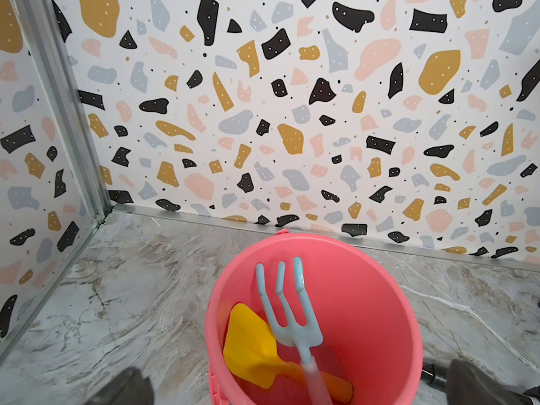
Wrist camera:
How far apart are the fingertips and the yellow shovel at (x=254, y=362)? Tell me briefly.
Looks like 28.0 centimetres.
Should the end effector go left or right so it's aligned with the pink bucket at (x=369, y=349)? Tell me briefly.
right
In the approach direction, what's the distance between the fingertips and the yellow handle at (x=339, y=387)? Tell me briefly.
18.8 centimetres along the approach axis.
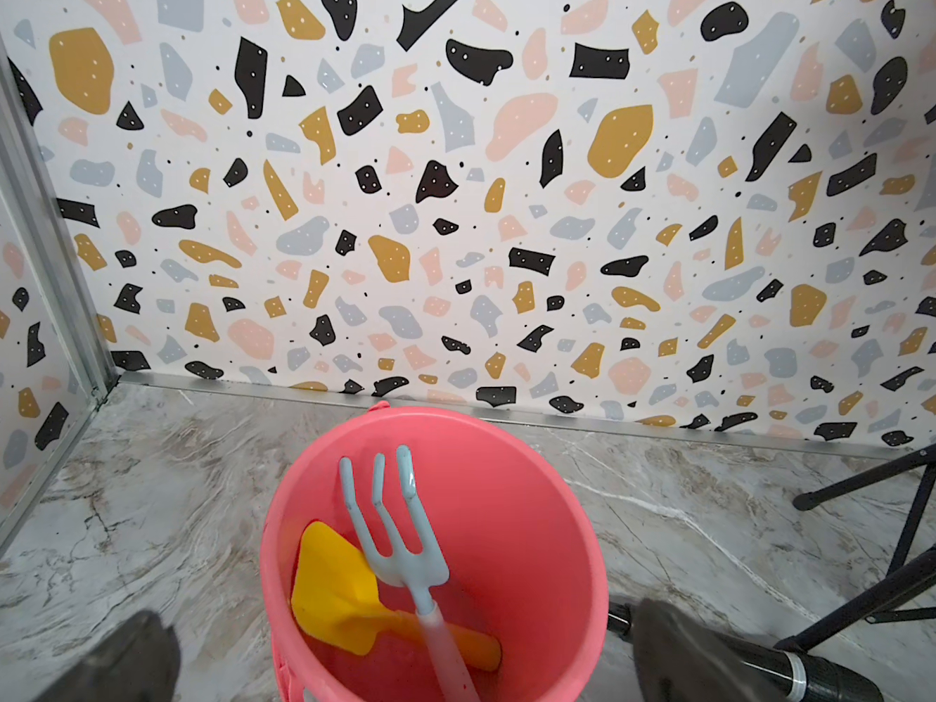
How far apart are the fingertips and the yellow shovel at (x=340, y=613)? Tell me briefly.
Looks like 27.0 centimetres.
Should the end effector go left or right so it's aligned with the yellow handle at (x=481, y=651)? Tell me briefly.
right
In the approach direction, what's the distance between the fingertips and the yellow handle at (x=481, y=651)? Tell me briefly.
17.9 centimetres along the approach axis.
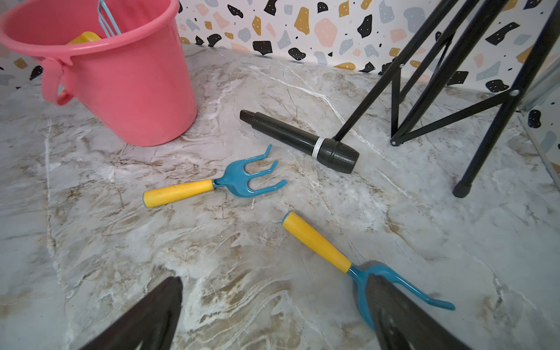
How far apart are the fingertips and the yellow handle at (x=294, y=224)? Tell me briefly.
Looks like 17.9 centimetres.
Should the end effector go left or right so it's aligned with the blue fork at (x=236, y=178)? Tell me briefly.
left
In the approach direction, what's the distance between the fingertips and the blue fork at (x=236, y=178)? Tell me briefly.
22.5 centimetres along the approach axis.
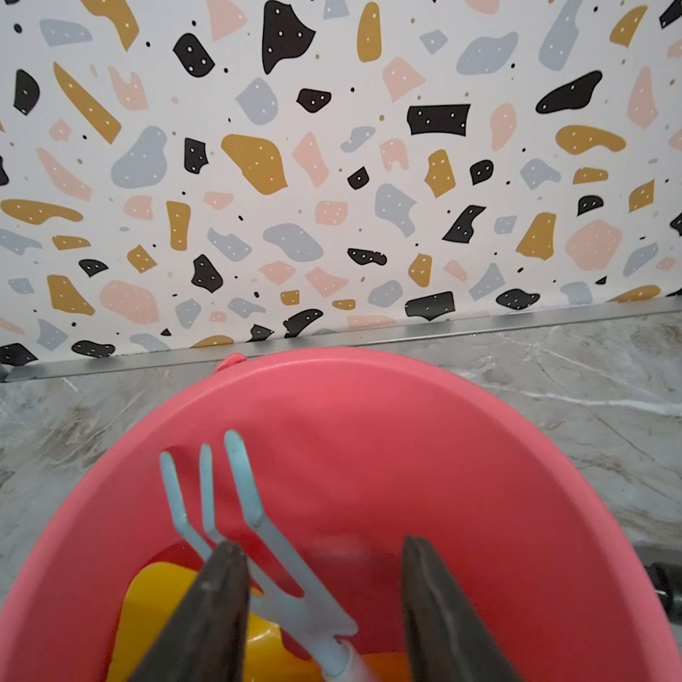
How far apart are the fingertips and the red bucket at (x=386, y=450)? Tell me briefly.
Looks like 13.6 centimetres.
